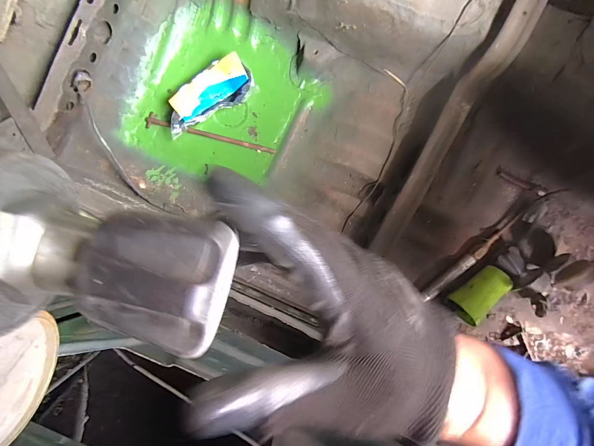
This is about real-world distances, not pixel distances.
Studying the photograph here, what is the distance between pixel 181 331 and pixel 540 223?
86.2cm

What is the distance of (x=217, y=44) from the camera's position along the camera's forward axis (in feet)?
2.45

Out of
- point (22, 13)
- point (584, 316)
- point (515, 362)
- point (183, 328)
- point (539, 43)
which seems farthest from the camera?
point (584, 316)

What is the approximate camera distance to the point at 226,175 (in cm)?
74.7

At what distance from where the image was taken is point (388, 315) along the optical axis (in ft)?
0.47

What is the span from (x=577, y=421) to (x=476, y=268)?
1.960 ft

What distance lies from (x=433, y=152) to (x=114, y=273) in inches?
25.65

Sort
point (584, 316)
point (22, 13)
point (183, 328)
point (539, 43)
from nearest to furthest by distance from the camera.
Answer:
1. point (183, 328)
2. point (539, 43)
3. point (22, 13)
4. point (584, 316)

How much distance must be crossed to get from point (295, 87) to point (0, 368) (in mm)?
734

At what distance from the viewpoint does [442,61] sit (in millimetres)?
623

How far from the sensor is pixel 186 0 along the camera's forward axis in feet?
2.32

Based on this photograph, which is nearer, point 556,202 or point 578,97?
point 578,97

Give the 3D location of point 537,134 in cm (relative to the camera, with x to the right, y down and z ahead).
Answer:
(47.9, -17.6, 66.1)

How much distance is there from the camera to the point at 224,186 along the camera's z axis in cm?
74.1

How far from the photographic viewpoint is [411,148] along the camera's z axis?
70.1 centimetres

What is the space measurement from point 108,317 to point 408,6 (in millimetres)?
663

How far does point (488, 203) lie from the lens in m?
0.73

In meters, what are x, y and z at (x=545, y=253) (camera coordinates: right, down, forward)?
(0.569, 0.071, 0.756)

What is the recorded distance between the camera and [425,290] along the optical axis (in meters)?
0.71

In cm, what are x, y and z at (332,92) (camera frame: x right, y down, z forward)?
(7.9, -29.9, 73.8)

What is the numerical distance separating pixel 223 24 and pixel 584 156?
81.3 cm

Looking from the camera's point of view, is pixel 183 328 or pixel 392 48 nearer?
pixel 183 328

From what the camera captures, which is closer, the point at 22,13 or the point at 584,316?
the point at 22,13
